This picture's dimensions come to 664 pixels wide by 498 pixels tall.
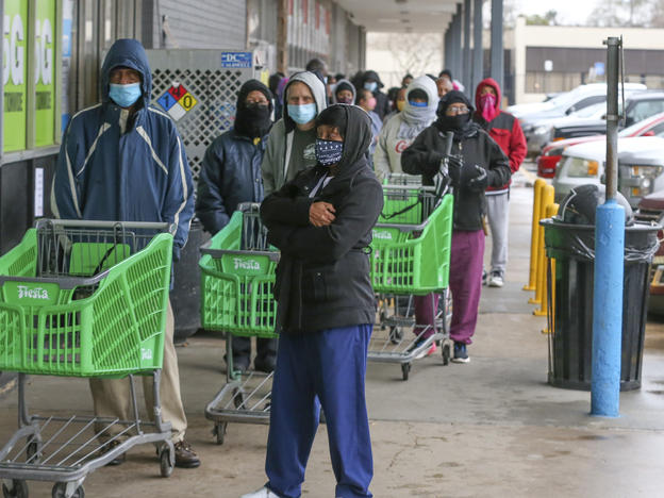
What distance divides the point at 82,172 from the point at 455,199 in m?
3.51

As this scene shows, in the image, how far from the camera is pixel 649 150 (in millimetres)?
15095

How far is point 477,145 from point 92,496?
14.7 feet

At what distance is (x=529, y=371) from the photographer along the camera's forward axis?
8535mm

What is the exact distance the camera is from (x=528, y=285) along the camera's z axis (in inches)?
490

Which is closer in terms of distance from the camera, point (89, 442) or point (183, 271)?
point (89, 442)

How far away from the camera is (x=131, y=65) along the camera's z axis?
582 cm

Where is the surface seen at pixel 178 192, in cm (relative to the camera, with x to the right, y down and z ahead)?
(-77, -29, 599)

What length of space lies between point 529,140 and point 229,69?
2393 cm

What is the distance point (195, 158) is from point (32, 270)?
4.17 meters

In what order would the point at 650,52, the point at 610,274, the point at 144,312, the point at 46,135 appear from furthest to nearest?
the point at 650,52 > the point at 46,135 > the point at 610,274 > the point at 144,312

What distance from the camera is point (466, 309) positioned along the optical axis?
28.9 ft

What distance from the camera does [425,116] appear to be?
10.7 metres

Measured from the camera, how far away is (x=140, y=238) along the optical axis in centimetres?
582

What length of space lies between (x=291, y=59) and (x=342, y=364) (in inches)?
850

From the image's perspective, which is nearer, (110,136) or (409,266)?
(110,136)

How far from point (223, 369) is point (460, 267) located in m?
1.89

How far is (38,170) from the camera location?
8351 millimetres

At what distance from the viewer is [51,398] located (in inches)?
293

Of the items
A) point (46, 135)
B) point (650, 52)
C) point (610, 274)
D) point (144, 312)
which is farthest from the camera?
point (650, 52)

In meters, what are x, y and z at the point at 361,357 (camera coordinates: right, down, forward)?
(0.13, 0.47, 5.21)

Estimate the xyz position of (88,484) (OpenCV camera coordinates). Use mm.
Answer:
(-1173, 1137, 5729)

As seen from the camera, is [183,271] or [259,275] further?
[183,271]
